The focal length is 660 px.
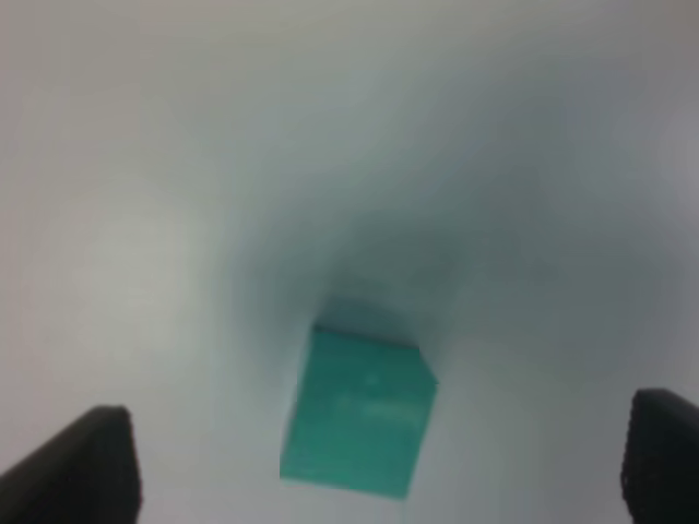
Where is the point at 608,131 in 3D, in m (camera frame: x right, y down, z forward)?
(0.094, -0.048, 0.239)

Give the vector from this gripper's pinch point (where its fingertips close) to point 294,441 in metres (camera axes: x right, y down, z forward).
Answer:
(-0.021, 0.023, 0.084)

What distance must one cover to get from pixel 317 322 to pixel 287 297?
0.046 ft

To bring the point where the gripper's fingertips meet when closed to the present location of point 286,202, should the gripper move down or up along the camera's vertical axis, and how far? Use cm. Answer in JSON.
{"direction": "up", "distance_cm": 5.3}

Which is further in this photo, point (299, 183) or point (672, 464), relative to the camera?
point (299, 183)

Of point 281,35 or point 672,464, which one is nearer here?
point 672,464

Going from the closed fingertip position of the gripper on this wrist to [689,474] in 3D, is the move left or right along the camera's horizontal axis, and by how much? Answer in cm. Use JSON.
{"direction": "right", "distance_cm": 4.6}

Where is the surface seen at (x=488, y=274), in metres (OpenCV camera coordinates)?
(0.052, 0.003, 0.242)

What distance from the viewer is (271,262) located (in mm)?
234

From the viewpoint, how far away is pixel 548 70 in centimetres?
23.4

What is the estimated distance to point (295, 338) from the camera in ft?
0.78

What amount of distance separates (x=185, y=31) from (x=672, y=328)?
0.675ft

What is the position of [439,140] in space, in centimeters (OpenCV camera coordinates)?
(3.3, -4.5, 23.4)

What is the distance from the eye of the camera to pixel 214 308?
9.24 inches

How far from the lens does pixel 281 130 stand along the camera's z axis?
0.751ft

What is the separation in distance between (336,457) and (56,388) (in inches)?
4.12

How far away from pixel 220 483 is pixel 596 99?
194 mm

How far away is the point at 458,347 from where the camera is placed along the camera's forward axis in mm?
244

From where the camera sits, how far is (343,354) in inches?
8.71

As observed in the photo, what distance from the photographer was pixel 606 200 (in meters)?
0.24

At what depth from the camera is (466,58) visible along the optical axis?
0.23 metres

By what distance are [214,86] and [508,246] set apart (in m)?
0.12

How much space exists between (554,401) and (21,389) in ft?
0.63

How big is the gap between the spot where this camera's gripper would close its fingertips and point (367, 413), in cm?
8.4

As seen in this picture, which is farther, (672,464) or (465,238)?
(465,238)
